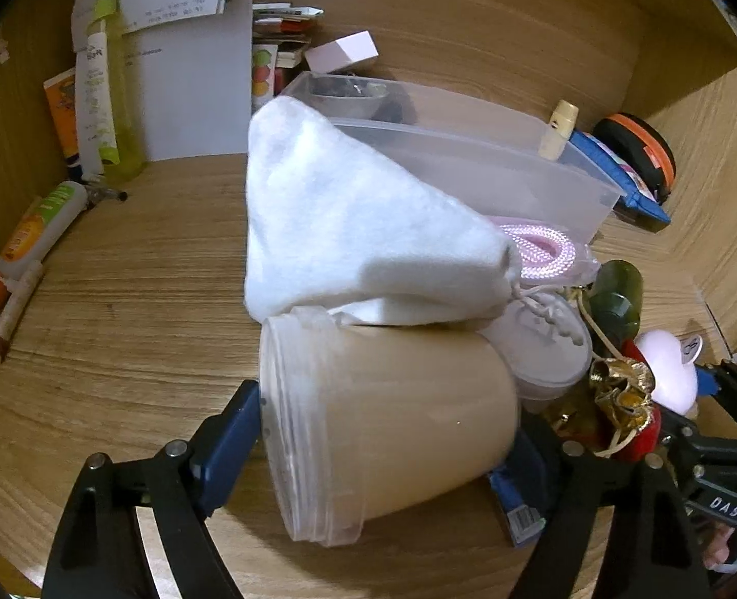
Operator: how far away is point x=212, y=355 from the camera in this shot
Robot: around 133 millimetres
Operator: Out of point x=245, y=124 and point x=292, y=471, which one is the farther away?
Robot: point x=245, y=124
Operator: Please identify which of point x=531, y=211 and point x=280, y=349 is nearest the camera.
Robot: point x=280, y=349
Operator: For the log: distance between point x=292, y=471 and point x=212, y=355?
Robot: around 87 millimetres
